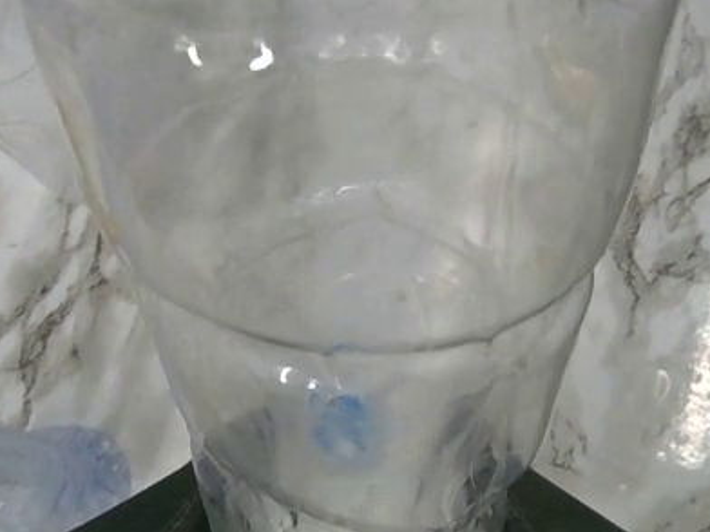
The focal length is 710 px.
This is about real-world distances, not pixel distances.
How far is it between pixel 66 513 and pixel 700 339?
0.26 metres

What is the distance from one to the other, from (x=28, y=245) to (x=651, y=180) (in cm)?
29.1

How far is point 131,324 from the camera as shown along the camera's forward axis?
0.33 m

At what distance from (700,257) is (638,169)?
48 millimetres

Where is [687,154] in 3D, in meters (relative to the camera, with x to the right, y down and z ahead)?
(0.147, -0.049, 0.311)

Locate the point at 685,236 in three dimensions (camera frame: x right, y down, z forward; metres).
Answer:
(0.142, -0.013, 0.299)

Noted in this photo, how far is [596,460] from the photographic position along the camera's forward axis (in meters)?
0.27

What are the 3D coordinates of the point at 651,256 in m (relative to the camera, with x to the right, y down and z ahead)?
(0.127, -0.004, 0.298)

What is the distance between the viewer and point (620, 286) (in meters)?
0.30

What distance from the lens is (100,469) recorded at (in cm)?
29.3

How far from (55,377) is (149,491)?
250 millimetres

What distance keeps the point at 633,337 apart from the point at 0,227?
0.983 ft

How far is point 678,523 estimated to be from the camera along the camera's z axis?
0.850ft

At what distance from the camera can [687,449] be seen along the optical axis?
268 mm

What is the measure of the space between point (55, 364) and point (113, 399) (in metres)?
0.03

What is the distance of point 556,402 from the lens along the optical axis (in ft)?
0.93

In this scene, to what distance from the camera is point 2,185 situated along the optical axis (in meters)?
0.36

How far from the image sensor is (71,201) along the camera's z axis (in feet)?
1.16
